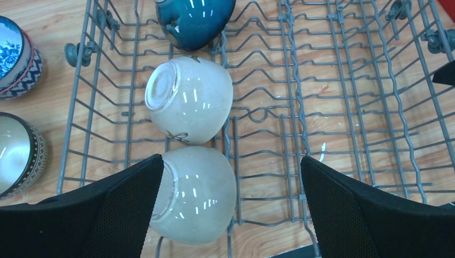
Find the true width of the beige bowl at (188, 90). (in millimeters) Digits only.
96
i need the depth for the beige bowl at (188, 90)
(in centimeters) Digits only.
24.1
